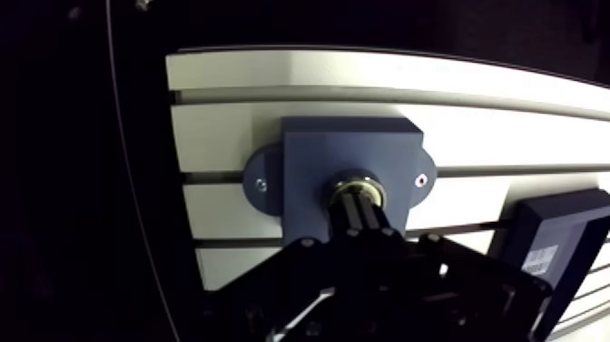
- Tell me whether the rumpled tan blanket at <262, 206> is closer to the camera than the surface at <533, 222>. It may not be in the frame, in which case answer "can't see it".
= can't see it
- What's the camera's distance to the surface at <302, 93>, in metres? Round it. Digits only.
= 0.19
- Please identify which of the housing at <309, 155> and the surface at <467, 227> is nearest the camera. It may not be in the frame, in which case answer "can't see it".
= housing at <309, 155>
